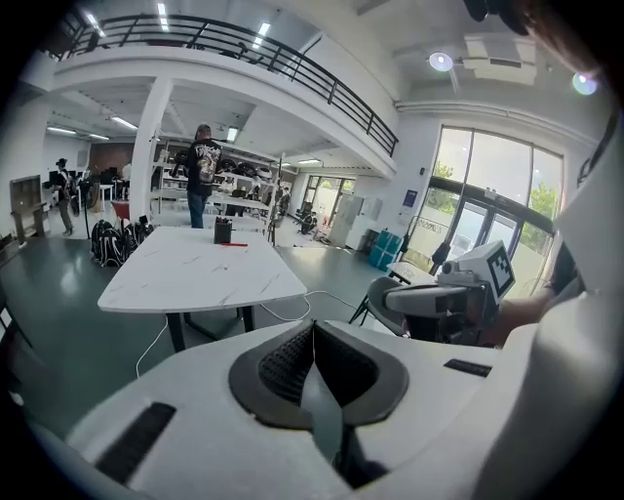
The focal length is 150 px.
Input: From the camera, how far is pixel (311,120)? [cm]
Output: 206cm
Input: From the camera, how far is pixel (425,148)? [cm]
Output: 302cm
Input: From the camera, how far is pixel (377,244)? [cm]
Output: 339cm
Input: From the camera, how far is pixel (340,118)? [cm]
Output: 223cm
Input: From the camera, how far is pixel (272,308)? [cm]
Output: 138cm
Input: From the camera, how far is pixel (267,182)? [cm]
Output: 232cm
Input: How much is the distance from pixel (377,244) to pixel (425,148)? [cm]
Output: 313cm
Input: distance from camera to pixel (220,329)? [cm]
Output: 96cm
